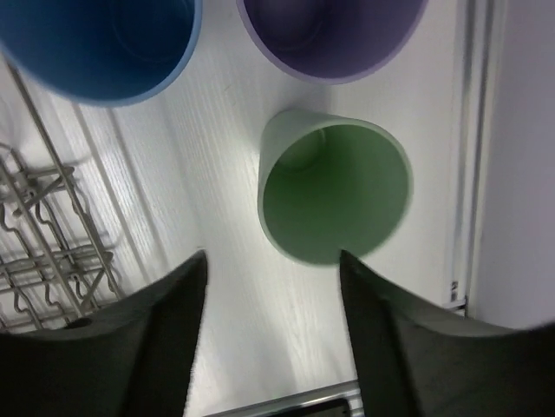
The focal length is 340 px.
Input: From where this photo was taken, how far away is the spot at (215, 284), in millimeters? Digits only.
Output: 348
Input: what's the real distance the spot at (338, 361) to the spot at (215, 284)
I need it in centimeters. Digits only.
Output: 19.7
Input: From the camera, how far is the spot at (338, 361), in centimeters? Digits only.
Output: 42.4
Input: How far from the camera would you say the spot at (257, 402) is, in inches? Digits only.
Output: 17.1
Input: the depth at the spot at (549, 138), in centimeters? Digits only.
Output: 29.5
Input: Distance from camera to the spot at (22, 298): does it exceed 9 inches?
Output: yes
